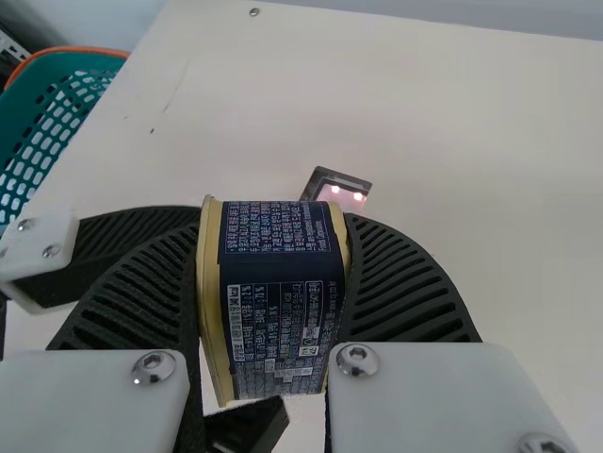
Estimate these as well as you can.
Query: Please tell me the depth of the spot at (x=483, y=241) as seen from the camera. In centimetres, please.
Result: About 30.5 centimetres from the camera.
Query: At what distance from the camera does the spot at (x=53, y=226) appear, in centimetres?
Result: I'd say 17.7 centimetres.
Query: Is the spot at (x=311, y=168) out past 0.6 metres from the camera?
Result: No.
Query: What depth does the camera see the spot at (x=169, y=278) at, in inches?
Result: About 3.7 inches from the camera.
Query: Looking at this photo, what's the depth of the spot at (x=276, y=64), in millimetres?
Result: That's 453 millimetres.
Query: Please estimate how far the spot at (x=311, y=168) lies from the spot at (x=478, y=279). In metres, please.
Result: Looks like 0.189 metres.
